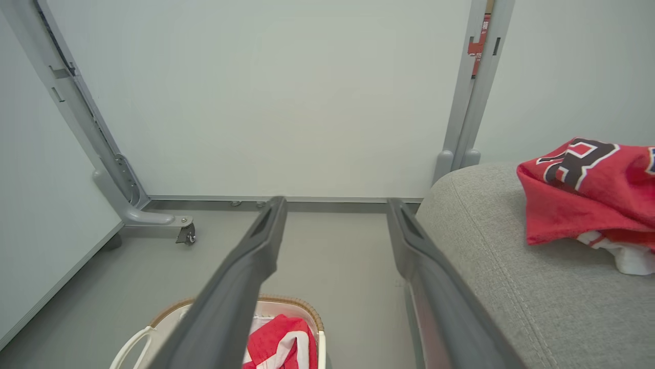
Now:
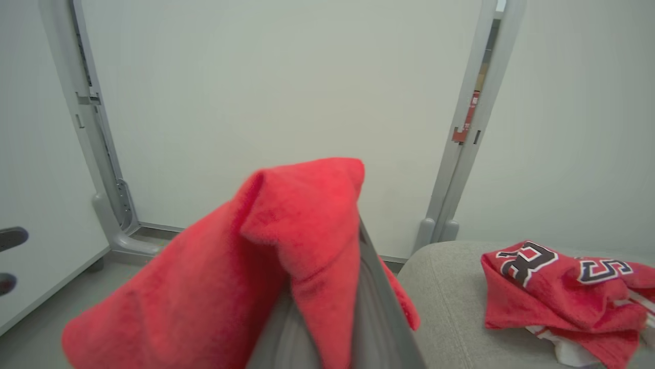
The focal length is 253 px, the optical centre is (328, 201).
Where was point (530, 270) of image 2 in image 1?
[584, 168]
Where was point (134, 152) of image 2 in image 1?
[124, 122]
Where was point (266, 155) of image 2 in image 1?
[260, 103]
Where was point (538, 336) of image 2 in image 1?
[593, 246]
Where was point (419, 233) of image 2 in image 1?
[436, 169]
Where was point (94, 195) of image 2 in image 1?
[94, 171]
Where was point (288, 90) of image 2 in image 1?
[272, 19]
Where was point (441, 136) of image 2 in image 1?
[455, 49]
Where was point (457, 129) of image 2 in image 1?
[473, 39]
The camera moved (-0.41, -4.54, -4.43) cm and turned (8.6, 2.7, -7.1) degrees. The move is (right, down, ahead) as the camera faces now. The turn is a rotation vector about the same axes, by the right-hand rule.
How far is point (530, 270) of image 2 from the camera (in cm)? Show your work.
Match in image 1: (584, 168)
Lens distortion: too large to triangulate
Estimated depth ≈ 27.0 cm
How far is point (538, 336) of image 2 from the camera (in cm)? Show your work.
Match in image 1: (593, 246)
Lens distortion: too large to triangulate
Estimated depth ≈ 27.7 cm
